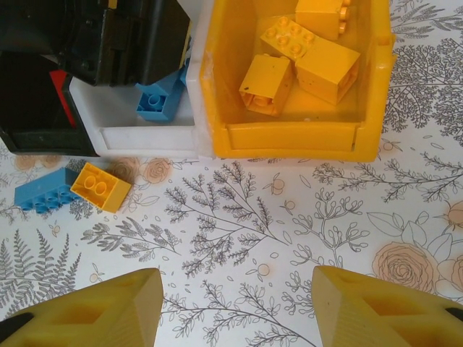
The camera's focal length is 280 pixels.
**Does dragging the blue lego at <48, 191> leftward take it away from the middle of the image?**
yes

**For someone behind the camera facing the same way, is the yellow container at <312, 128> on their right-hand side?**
yes

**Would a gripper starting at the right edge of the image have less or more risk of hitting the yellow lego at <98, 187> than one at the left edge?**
less

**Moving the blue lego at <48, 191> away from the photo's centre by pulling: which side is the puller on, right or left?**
left

